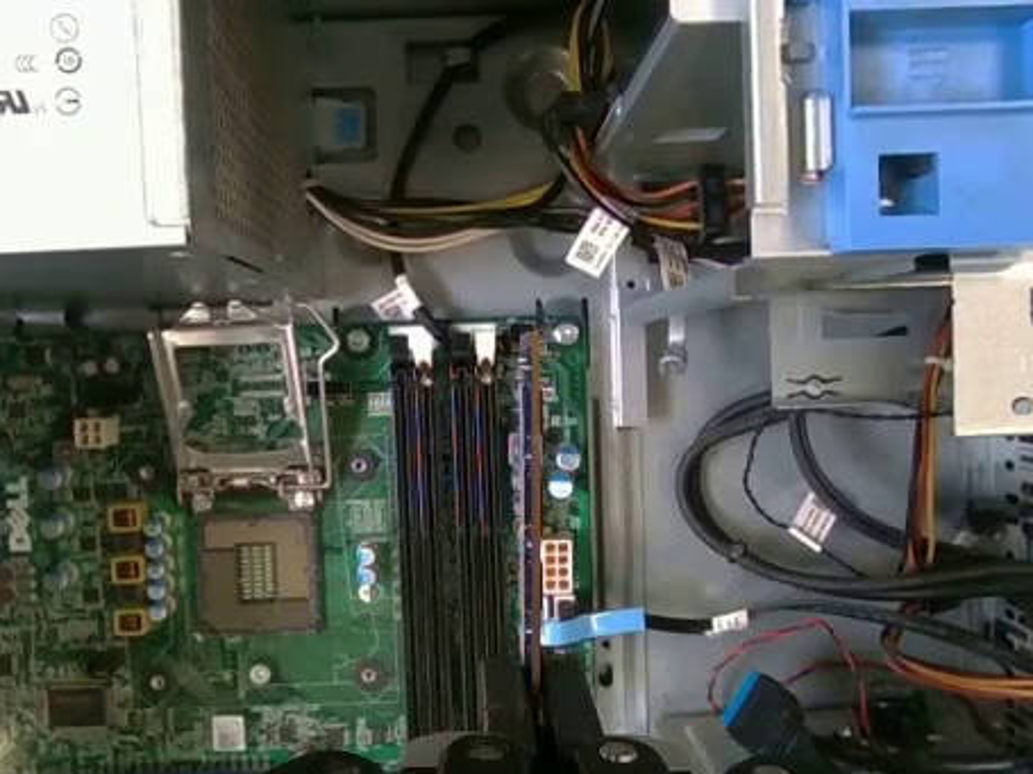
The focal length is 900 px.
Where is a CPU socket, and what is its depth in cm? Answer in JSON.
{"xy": [255, 582], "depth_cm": 31.6}
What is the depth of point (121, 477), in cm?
31.4
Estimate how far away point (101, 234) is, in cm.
17.0
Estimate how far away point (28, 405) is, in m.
0.313
